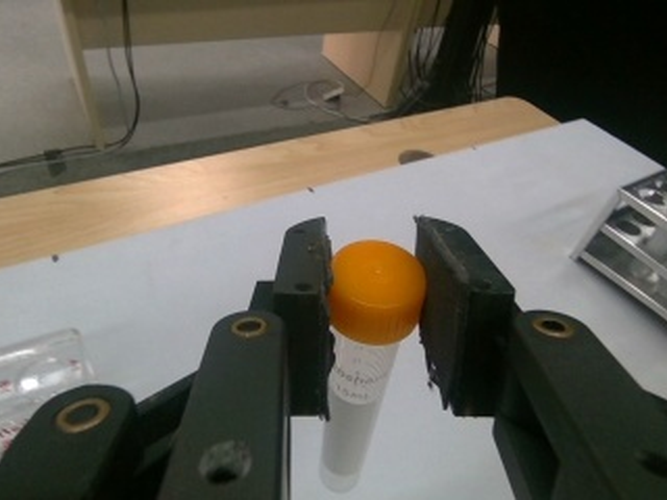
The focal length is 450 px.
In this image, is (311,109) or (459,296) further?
(311,109)

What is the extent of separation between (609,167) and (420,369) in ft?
1.198

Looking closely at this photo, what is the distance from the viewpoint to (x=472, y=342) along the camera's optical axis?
3.09 inches

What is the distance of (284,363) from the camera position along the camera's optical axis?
6.5 centimetres

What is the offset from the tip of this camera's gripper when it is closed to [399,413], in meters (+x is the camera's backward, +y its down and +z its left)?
(-0.147, 0.091, -0.030)

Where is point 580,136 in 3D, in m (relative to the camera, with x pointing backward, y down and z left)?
(-0.537, -0.134, -0.291)

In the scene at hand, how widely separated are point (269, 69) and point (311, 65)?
0.702ft

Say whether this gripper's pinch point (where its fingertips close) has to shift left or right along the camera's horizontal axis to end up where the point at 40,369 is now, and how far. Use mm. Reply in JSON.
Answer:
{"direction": "left", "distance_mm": 120}

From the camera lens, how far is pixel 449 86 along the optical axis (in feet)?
4.855

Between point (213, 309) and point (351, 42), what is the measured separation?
6.553 ft

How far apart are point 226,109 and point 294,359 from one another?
1830mm

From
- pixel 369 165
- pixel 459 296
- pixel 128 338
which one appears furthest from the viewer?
pixel 369 165

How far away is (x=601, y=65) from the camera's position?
43.90 inches

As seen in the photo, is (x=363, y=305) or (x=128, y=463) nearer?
(x=128, y=463)

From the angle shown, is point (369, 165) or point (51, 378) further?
point (369, 165)

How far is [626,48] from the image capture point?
1046 millimetres

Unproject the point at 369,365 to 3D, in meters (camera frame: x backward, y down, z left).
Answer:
(-0.101, 0.026, -0.008)

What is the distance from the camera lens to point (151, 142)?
5.060 ft

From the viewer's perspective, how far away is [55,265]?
295mm

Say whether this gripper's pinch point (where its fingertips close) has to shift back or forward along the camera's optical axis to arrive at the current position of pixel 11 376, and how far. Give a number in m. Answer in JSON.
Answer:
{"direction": "forward", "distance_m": 0.057}

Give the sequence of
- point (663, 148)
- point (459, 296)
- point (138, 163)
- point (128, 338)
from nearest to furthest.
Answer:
point (459, 296) → point (128, 338) → point (663, 148) → point (138, 163)

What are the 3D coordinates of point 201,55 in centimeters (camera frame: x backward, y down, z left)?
(-208.6, -90.7, 61.7)

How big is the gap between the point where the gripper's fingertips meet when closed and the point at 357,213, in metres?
0.268

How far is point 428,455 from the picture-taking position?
244 millimetres

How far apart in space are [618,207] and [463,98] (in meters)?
1.279

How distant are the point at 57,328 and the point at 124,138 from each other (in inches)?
56.51

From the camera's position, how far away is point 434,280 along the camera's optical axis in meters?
0.092
